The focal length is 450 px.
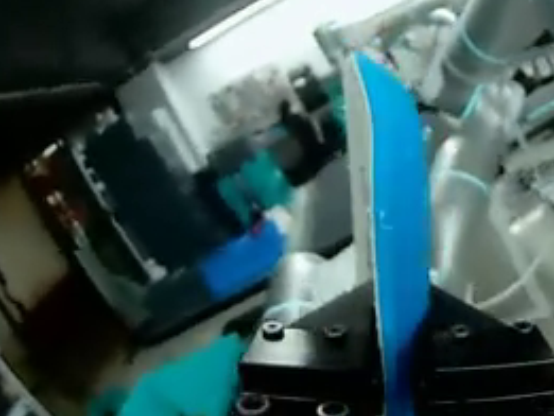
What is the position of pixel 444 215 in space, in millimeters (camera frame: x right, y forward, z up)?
(196, 505, -12)

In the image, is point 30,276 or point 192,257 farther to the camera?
point 30,276

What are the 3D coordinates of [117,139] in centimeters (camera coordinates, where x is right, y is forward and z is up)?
(-72.5, 191.7, 27.4)

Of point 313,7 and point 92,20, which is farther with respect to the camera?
point 313,7

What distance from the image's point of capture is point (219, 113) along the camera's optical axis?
6361 mm

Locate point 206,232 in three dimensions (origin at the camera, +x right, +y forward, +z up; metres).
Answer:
(-0.315, 1.999, -0.113)

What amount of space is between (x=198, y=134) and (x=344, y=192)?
16.119ft

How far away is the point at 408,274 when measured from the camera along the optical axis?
96 millimetres

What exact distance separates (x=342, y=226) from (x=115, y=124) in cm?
109.0

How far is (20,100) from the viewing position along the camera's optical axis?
426.3 centimetres

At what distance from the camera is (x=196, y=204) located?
2.007 metres

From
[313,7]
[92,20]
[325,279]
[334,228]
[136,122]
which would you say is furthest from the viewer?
[313,7]

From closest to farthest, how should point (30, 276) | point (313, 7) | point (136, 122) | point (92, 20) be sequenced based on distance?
point (136, 122) < point (30, 276) < point (92, 20) < point (313, 7)

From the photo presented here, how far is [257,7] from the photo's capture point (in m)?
5.712

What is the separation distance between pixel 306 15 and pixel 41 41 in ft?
11.544

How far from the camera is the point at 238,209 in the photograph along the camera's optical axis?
2.191 metres

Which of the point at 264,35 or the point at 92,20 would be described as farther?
the point at 264,35

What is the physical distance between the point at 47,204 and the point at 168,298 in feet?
9.626

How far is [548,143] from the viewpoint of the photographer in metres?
2.621

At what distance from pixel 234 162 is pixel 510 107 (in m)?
1.671

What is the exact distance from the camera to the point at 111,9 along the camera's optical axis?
5.173 m

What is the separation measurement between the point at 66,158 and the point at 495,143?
4205 mm

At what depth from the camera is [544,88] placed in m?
2.868
